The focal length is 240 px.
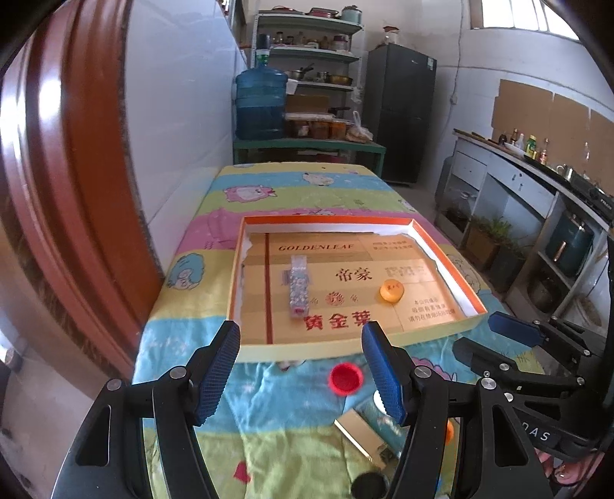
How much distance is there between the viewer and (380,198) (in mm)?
552

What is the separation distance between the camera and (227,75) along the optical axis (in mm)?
708

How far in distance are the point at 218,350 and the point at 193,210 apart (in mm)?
424

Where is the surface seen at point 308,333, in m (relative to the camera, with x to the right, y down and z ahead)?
(0.006, 0.073, 0.239)

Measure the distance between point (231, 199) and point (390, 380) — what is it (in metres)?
0.488

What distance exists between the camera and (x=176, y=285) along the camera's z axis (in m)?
0.279

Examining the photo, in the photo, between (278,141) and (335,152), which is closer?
(278,141)

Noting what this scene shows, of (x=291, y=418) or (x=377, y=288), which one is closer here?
(x=291, y=418)

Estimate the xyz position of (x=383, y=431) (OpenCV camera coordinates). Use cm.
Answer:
(6.7, 13.8, 15.0)

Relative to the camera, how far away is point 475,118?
4.559 ft

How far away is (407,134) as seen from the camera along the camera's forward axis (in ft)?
6.357

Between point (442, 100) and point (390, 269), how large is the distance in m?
2.509

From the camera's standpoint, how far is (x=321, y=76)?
1758mm

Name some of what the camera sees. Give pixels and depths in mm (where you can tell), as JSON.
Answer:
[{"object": "blue water jug", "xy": [260, 103]}, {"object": "counter", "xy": [537, 180]}, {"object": "orange bottle cap", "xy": [392, 291], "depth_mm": 275}, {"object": "gold box", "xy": [360, 437], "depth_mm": 144}, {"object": "red cap", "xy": [346, 378], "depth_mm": 197}, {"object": "shallow orange-rimmed box tray", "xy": [448, 264], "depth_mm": 305}]

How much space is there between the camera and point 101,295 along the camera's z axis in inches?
7.58

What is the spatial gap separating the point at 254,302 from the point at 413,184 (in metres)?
2.597

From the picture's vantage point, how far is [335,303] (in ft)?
0.893

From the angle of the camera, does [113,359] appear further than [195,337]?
Yes
